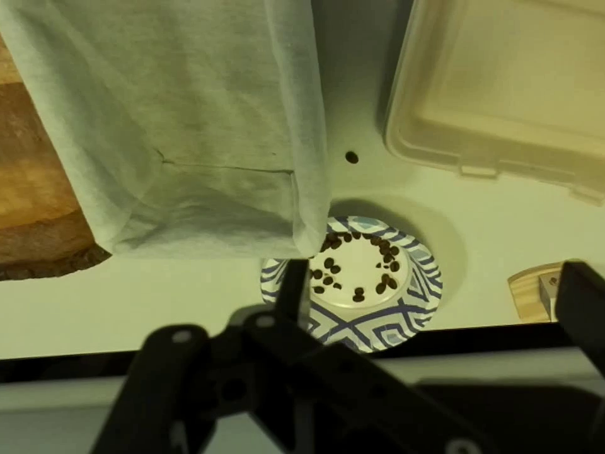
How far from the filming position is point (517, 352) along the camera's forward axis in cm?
45.8

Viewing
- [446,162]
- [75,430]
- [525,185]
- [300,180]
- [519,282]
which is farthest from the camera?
[75,430]

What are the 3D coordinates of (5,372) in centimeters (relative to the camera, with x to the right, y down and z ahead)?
(-34.7, 17.2, 58.1)

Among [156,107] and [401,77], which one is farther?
[156,107]

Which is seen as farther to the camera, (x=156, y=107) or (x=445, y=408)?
(x=156, y=107)

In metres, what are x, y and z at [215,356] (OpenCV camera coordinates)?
(-0.020, 0.031, 0.112)

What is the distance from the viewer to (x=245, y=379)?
116 mm

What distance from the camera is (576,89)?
29.8 centimetres

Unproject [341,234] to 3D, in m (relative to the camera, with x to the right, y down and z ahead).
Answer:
(0.034, 0.007, 0.390)

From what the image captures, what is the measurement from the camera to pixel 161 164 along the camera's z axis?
0.345 meters

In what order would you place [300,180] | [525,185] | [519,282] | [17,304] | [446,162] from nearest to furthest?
[300,180]
[446,162]
[525,185]
[519,282]
[17,304]

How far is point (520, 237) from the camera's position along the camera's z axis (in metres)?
0.375

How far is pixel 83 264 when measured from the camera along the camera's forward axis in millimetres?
352

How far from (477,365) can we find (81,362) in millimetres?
447

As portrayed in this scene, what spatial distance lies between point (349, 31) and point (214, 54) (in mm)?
87

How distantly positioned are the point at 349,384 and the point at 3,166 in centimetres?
36.5

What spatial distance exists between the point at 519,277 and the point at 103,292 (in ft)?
1.280

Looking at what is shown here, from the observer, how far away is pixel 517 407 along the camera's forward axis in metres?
0.085

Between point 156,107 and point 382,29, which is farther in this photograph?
point 156,107

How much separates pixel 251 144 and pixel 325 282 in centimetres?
15.0

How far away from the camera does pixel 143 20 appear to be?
0.291 m

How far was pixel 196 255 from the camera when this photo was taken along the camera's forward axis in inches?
12.18

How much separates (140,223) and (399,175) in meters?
0.189
